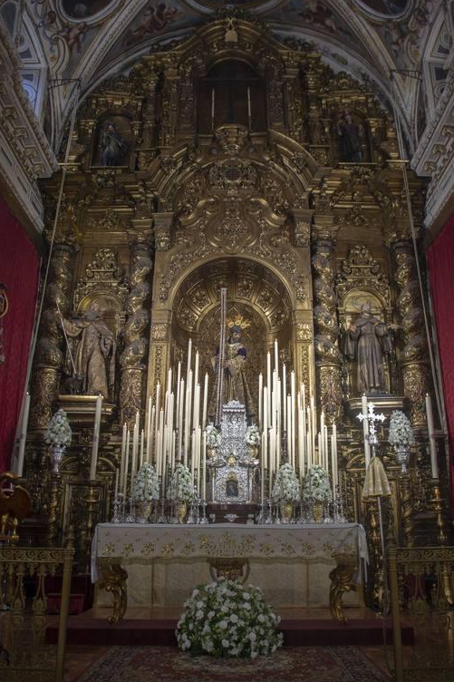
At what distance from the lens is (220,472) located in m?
9.66

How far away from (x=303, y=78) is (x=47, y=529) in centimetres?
1144

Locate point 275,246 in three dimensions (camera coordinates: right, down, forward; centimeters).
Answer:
(100, -197, 1237)

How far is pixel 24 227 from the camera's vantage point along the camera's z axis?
11591 mm

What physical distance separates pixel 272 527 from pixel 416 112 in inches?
397

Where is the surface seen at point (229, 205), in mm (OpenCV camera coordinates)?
(60, -2902, 12760)

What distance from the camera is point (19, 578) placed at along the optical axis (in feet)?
15.8

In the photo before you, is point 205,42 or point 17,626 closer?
point 17,626

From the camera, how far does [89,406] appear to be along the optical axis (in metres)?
11.0

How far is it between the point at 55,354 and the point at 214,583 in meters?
6.65

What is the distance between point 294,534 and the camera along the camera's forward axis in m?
6.97

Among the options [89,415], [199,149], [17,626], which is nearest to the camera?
[17,626]

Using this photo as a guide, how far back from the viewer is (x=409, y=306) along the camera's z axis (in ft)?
38.2

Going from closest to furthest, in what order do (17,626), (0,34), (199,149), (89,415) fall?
1. (17,626)
2. (0,34)
3. (89,415)
4. (199,149)

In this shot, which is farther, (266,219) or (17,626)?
(266,219)

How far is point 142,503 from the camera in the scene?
8.46 meters

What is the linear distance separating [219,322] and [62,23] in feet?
23.8

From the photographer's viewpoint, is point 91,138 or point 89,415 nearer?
point 89,415

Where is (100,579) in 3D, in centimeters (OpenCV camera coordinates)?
(-145, 272, 669)

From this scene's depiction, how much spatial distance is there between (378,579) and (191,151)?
31.0 ft

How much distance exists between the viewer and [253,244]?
487 inches

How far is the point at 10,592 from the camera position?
481cm

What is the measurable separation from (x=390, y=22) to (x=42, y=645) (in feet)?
43.5
